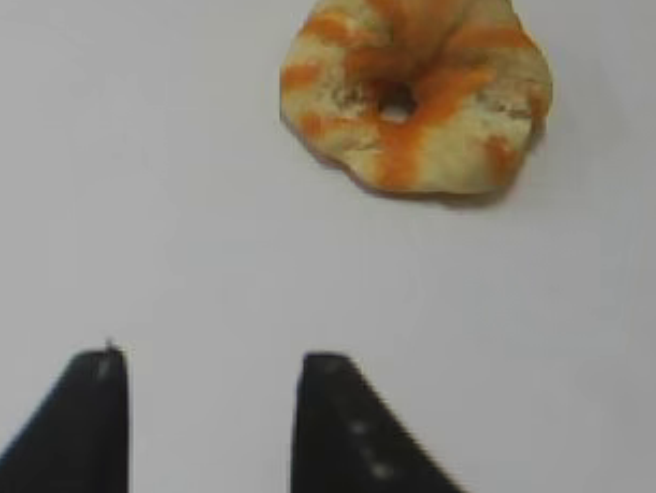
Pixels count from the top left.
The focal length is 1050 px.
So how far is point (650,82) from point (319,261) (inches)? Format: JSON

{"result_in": 6.7}

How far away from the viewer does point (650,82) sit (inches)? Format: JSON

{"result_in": 17.9}

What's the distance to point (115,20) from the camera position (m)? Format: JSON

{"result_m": 0.430}

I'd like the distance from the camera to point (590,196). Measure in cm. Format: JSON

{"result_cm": 41.6}

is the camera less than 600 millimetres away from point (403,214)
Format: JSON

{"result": true}

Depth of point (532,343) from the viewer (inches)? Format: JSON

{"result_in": 14.8}

